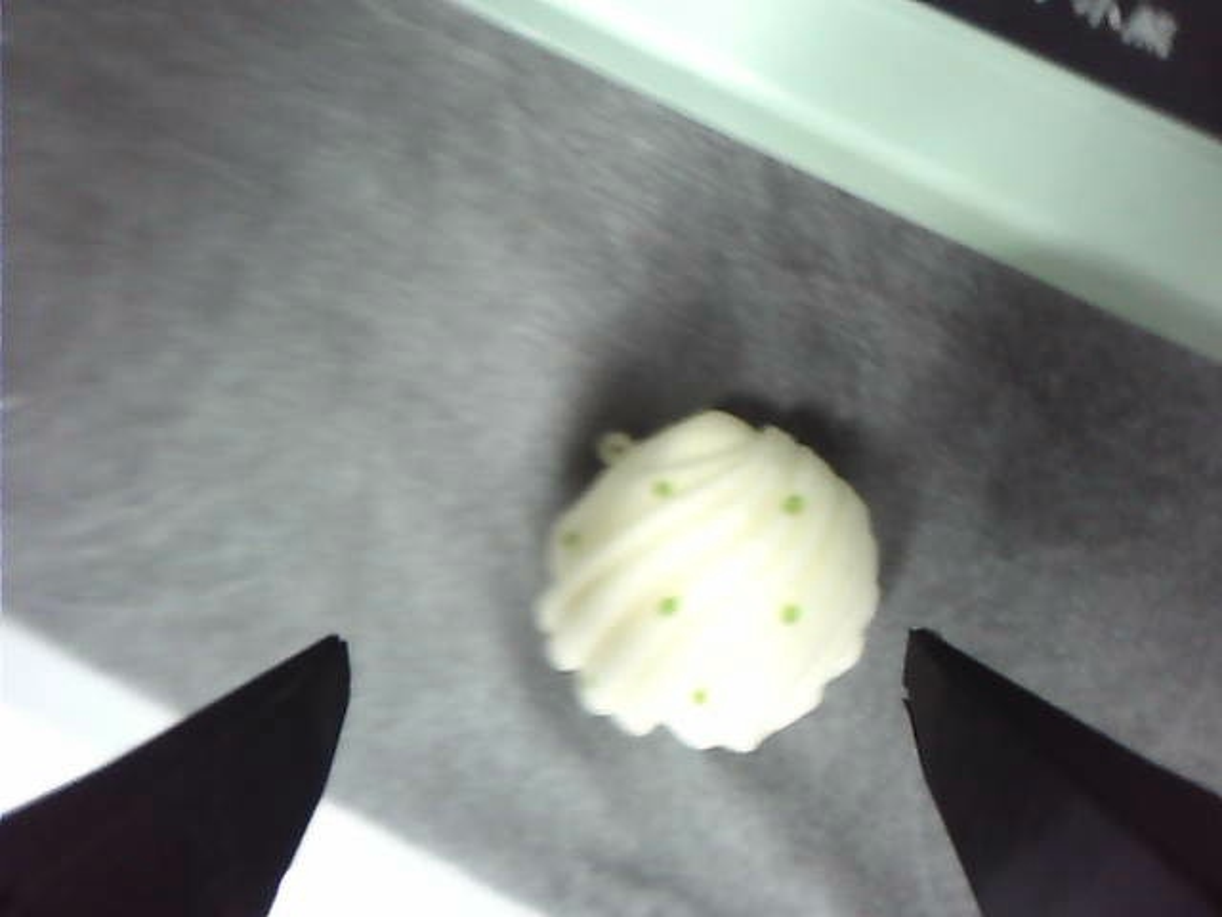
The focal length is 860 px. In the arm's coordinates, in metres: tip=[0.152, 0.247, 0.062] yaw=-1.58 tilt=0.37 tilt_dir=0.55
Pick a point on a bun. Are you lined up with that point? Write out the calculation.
Bun: pixel (713, 575)
Going straight down, the gripper lands at: (650, 636)
Offset right in the image ≈ 0.010 m
Offset up in the image ≈ 0.010 m
Image right, in the arm's axes = (cos(yaw), sin(yaw)) = (cos(-1.58), sin(-1.58)) = (-0.009, -1.000)
Image up, in the arm's axes = (-sin(yaw), cos(yaw)) = (1.000, -0.009)
Move = offset right × image right + offset up × image up = 0.010 × (-0.009, -1.000) + 0.010 × (1.000, -0.009) = (0.010, -0.010) m
Target = tip + move = (0.152, 0.247) + (0.010, -0.010) = (0.162, 0.237) m
Distance to move = √(0.010² + (-0.010)²) = 0.014 m
Lined up (within 0.02 m)? 0.014 < 0.02, so yes
